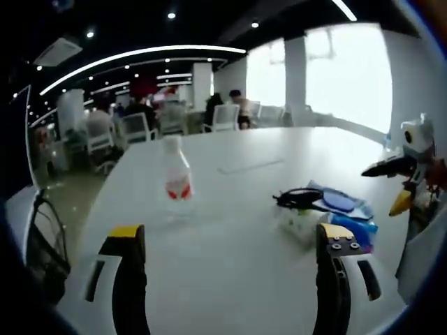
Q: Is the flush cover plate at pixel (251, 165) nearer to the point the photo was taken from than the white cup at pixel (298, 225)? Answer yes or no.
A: no
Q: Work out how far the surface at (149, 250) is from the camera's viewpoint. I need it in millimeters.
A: The camera is 209 millimeters from the surface at (149, 250).
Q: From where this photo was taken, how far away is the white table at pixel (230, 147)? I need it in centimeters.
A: The depth is 74.7 centimeters.
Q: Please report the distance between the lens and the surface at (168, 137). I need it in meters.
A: About 0.236 meters from the camera.
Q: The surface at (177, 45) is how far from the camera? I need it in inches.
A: Maybe 106.5 inches.
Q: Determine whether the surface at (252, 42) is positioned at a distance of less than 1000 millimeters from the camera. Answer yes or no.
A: no
